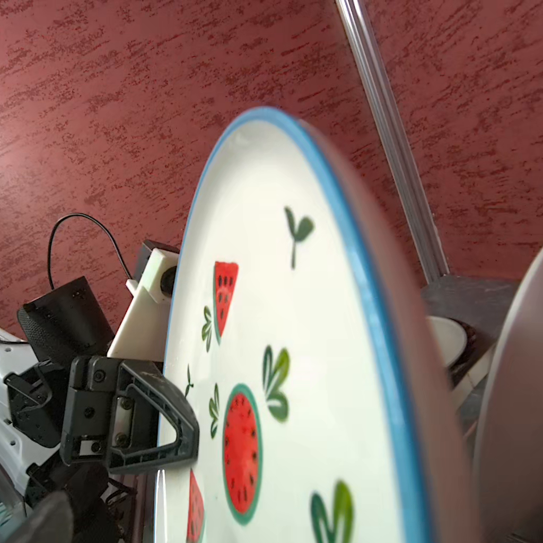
the plate at column 315, row 526 left-right offset (mm; count right as positive): 21
